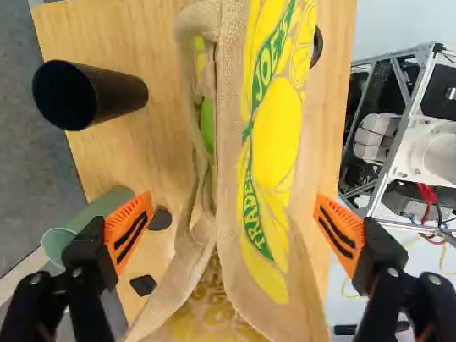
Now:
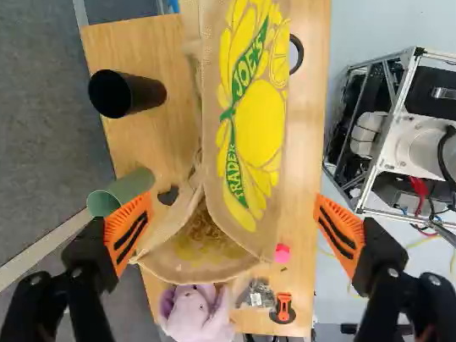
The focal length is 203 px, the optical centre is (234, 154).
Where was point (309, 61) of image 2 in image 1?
[328, 54]
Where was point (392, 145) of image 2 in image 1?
[406, 151]
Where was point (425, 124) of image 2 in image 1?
[443, 128]
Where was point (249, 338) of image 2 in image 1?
out of view
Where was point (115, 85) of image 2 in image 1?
[72, 81]
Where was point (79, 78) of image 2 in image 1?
[29, 73]
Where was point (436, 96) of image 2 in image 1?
[450, 97]
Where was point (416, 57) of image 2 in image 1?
[435, 54]
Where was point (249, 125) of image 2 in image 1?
[266, 140]
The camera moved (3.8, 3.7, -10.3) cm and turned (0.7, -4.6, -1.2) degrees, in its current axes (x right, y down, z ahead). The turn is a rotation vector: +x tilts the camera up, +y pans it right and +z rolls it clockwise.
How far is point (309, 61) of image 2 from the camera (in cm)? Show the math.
In image 1: (328, 54)
Lens distortion: small
Corrected for the turn = (328, 54) rotated by (-0.7, 4.6, 1.2) degrees = (350, 55)
Parallax in x = 350 - 309 = 41 px
Pixels from centre = 350 - 234 = 116 px
Depth = (focal length * move right - pixels from centre * move ahead) / parallax = (203 * 3.8 - 116 * (-10.3)) / 41 = (771.4 - (-1194.8)) / 41 = 1966.2 / 41 = 48.0 cm
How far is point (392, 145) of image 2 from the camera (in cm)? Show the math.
In image 1: (406, 151)
Lens distortion: small
Corrected for the turn = (406, 151) rotated by (-0.7, 4.6, 1.2) degrees = (436, 157)
Parallax in x = 436 - 392 = 44 px
Pixels from centre = 436 - 234 = 202 px
Depth = (focal length * move right - pixels from centre * move ahead) / parallax = (203 * 3.8 - 202 * (-10.3)) / 44 = (771.4 - (-2080.6)) / 44 = 2852 / 44 = 64.8 cm
